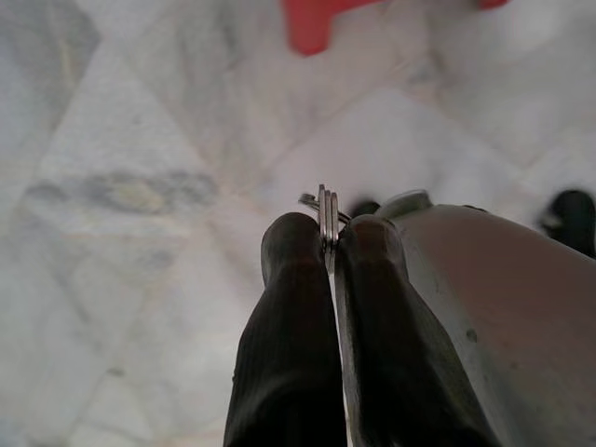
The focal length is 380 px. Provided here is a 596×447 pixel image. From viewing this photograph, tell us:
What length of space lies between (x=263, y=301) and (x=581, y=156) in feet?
2.15

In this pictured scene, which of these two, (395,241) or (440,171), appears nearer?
(395,241)

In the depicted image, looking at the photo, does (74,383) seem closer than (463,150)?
No

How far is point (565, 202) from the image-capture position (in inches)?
22.61

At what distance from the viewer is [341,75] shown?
0.60 meters

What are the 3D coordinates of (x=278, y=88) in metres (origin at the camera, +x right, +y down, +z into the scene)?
(-0.038, -0.223, 0.621)

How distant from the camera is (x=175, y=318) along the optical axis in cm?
73.1

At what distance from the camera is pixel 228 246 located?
68.2 centimetres

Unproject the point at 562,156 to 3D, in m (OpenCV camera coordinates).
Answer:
(0.391, -0.100, 0.565)

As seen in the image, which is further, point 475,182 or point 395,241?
point 475,182

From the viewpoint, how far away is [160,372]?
2.515ft

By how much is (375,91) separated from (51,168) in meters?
0.63

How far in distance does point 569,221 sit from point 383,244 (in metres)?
0.63

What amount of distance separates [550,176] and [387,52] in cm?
31.3

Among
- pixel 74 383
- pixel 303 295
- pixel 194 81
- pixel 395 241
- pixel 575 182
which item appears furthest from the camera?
pixel 74 383

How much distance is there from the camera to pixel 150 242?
709 millimetres

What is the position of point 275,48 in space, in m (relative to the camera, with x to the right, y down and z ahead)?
(-0.044, -0.284, 0.613)

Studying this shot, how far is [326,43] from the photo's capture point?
1.953ft

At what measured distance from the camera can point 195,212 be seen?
2.239 feet

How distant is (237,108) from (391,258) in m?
0.61

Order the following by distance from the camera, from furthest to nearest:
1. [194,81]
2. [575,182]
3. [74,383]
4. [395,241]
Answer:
[74,383], [194,81], [575,182], [395,241]

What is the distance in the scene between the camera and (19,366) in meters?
0.86

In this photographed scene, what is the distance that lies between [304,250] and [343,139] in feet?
1.82
